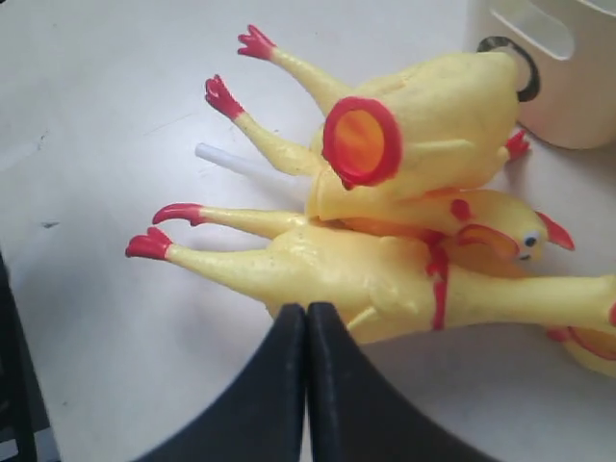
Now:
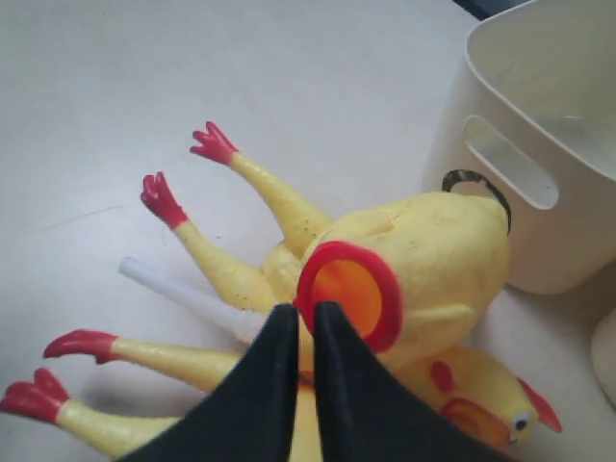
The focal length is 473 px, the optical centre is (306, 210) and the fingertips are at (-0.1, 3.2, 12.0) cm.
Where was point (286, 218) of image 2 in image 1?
[322, 98]
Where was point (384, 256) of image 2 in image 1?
[385, 102]
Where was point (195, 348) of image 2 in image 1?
[264, 210]
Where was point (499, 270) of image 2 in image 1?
[502, 112]
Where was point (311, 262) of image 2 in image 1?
[329, 118]
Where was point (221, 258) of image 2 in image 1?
[275, 140]
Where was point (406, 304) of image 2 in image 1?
[404, 138]
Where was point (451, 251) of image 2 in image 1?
[448, 94]
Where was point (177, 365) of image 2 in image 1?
[250, 222]
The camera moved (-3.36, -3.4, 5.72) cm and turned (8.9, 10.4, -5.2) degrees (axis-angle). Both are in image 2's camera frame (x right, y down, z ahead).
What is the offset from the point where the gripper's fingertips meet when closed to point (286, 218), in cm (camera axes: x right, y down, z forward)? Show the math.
Same point in image 1: (322, 98)
Lens distortion: small
Corrected for the turn = (322, 98) rotated by (-8.9, -10.4, 5.2) degrees = (243, 171)
Shift in y = 171 - 218 = -47 px
Pixels from centre = 171 - 210 = -39 px
Depth = (focal length * move down - pixels from centre * move ahead) / shift = (473 * (-3.4) - (-39) * 5.72) / (-47) = (-1608.2 - (-223.08)) / (-47) = -1385.12 / (-47) = 29.5 cm
Right of the camera = (x - centre x) * depth / focal length = (286 - 306) * 29.5 / 473 = -1.2 cm
Down from the camera = (y - centre y) * depth / focal length = (218 - 210) * 29.5 / 473 = 0.5 cm
From the fingertips = (right, down, depth) - fingertips = (-1.2, 0.5, 29.5) - (-0.1, 3.2, 12.0) = (-1.1, -2.7, 17.5) cm
Would closing now pinch that exact spot? no
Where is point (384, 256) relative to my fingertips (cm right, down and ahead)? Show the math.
Same point in image 1: (385, 102)
Lens distortion: small
Corrected for the turn = (385, 102) rotated by (-8.9, -10.4, 5.2) degrees = (303, 182)
Shift in x = 303 - 384 = -81 px
Pixels from centre = 303 - 306 = -3 px
Depth = (focal length * move right - pixels from centre * move ahead) / shift = (473 * (-3.36) - (-3) * 5.72) / (-81) = (-1589.28 - (-17.16)) / (-81) = -1572.12 / (-81) = 19.4 cm
Right of the camera = (x - centre x) * depth / focal length = (384 - 306) * 19.4 / 473 = 3.2 cm
Down from the camera = (y - centre y) * depth / focal length = (256 - 210) * 19.4 / 473 = 1.9 cm
From the fingertips = (right, down, depth) - fingertips = (3.2, 1.9, 19.4) - (-0.1, 3.2, 12.0) = (3.3, -1.3, 7.4) cm
Would closing now pinch that exact spot? no
